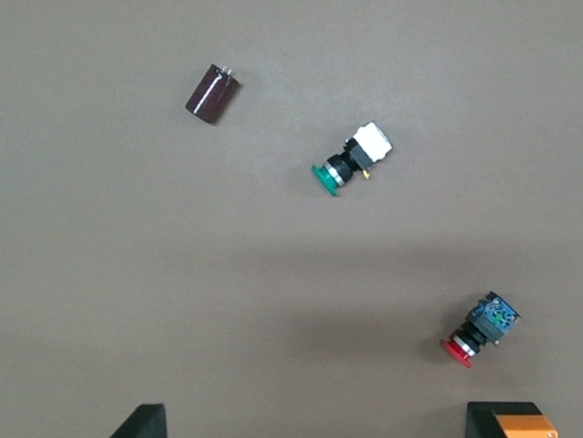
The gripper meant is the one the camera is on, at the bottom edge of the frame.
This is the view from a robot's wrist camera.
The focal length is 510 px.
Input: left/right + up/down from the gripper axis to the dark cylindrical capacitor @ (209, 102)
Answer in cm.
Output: Left: 12.7 centimetres, up: 14.7 centimetres.
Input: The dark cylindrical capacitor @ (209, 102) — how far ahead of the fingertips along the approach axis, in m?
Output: 0.352 metres.
